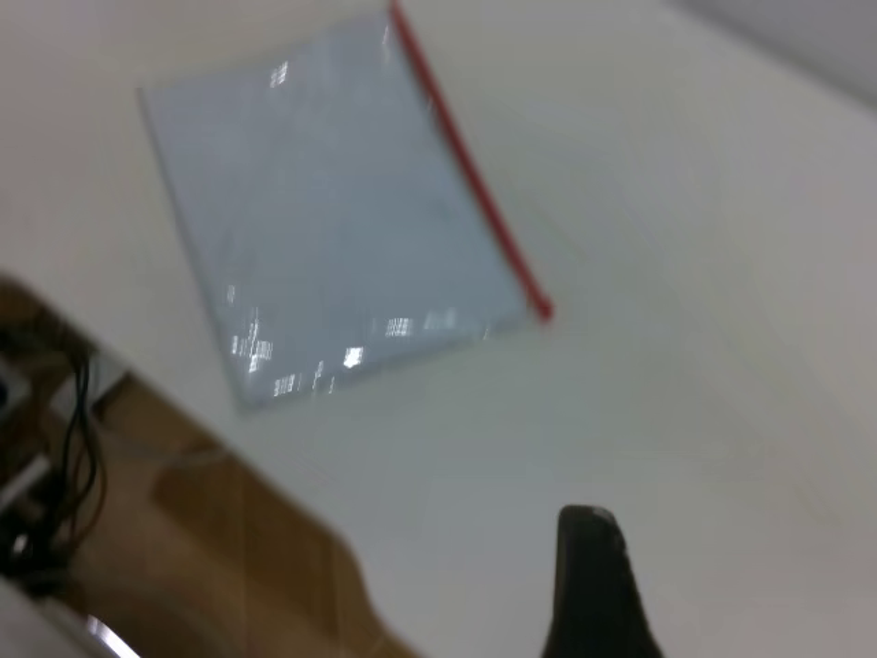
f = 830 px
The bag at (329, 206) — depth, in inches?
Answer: 25.9in from the camera.
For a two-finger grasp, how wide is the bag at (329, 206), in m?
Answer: About 0.235m, judging by the image.
